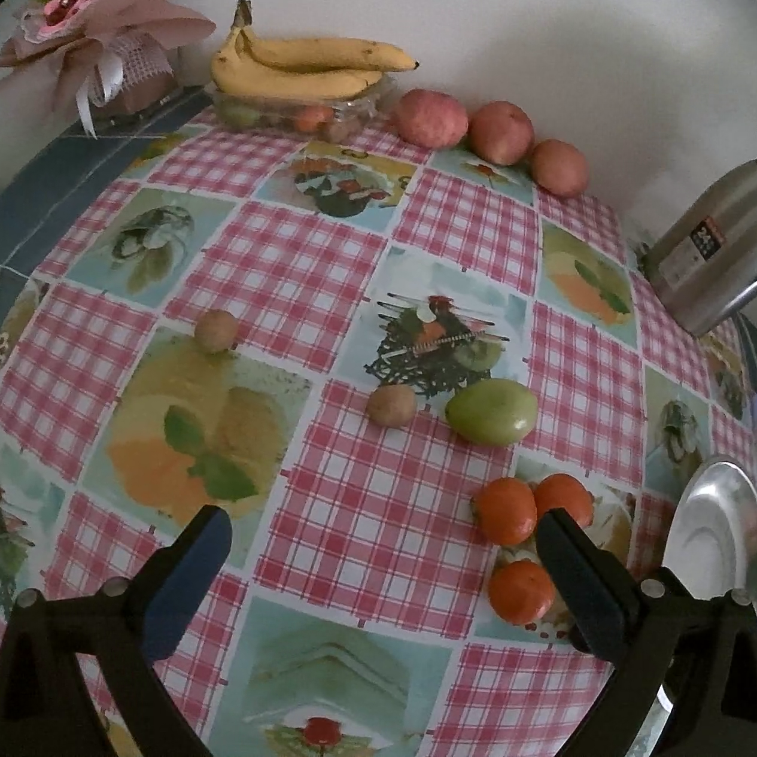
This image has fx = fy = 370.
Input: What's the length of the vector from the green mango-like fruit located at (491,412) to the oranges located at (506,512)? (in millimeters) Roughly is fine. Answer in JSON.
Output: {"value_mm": 52}
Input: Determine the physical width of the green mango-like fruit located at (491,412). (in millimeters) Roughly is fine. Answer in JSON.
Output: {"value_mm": 37}
